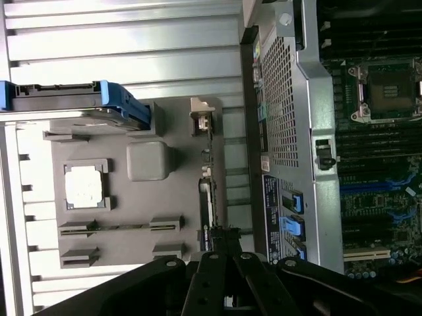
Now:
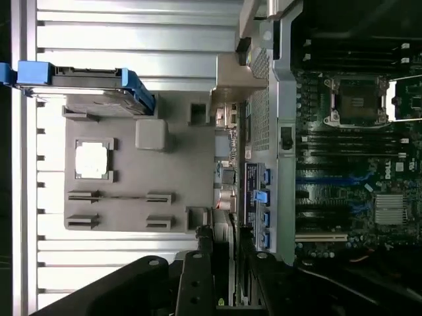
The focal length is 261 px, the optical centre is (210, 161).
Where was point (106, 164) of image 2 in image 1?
[101, 189]
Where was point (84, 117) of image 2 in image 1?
[69, 139]
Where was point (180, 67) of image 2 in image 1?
[179, 68]
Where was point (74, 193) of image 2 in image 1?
[67, 227]
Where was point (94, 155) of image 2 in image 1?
[86, 181]
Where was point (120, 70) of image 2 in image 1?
[99, 83]
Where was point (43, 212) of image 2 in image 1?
[36, 249]
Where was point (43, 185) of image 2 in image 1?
[32, 219]
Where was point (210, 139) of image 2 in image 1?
[219, 150]
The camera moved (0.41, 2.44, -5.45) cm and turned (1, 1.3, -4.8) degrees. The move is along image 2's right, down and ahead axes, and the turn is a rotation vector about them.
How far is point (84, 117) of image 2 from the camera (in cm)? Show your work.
In image 1: (69, 139)
Lens distortion: small
With the camera's turn undone = (69, 139) rotated by (-1, -1.3, 4.8) degrees = (64, 131)
Disparity in x = 64 - 84 = -20 px
Pixels from centre = 64 - 210 = -146 px
Depth = (focal length * move right - pixels from centre * move ahead) / disparity = (261 * 0.41 - (-146) * (-5.45)) / (-20) = (107.01 - 795.7) / (-20) = -688.69 / (-20) = 34.4 cm
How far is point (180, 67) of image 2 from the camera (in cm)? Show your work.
In image 1: (179, 68)
Lens distortion: small
With the camera's turn undone = (179, 68) rotated by (-1, -1.3, 4.8) degrees = (181, 70)
Disparity in y = 70 - 67 = 3 px, too small to triangulate
Estimated depth ~ 38.4 cm
